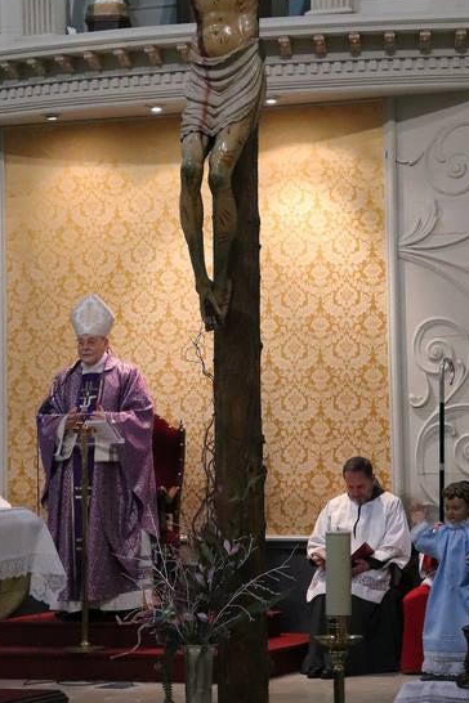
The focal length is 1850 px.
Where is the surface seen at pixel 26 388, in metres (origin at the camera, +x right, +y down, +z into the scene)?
(-1.45, 0.25, 12.91)

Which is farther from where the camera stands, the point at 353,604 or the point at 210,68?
the point at 353,604

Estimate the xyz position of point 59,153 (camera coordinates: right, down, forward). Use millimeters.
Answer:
(-1227, -1389, 12993)

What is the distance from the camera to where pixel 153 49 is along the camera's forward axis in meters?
11.8

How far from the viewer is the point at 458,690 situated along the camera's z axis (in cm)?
526

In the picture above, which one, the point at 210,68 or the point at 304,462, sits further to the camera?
the point at 304,462

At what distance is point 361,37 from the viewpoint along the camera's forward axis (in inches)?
451

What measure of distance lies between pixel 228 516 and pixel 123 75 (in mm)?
4983

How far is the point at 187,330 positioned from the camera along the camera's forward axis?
41.3 ft

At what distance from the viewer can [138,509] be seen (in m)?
11.6

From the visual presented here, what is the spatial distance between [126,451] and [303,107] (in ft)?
8.62

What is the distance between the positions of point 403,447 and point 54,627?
8.12 feet

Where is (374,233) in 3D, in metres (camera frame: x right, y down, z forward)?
(0.91, -0.77, 12.08)

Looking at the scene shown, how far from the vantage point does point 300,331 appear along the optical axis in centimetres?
1226

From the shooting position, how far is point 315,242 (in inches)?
483

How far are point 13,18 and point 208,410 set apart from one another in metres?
3.02

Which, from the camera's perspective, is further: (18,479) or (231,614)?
(18,479)

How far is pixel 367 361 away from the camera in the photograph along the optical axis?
475 inches

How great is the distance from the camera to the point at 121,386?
38.3ft

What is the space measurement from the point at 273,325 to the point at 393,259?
0.96 m

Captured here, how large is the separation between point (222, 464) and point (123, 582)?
379 centimetres
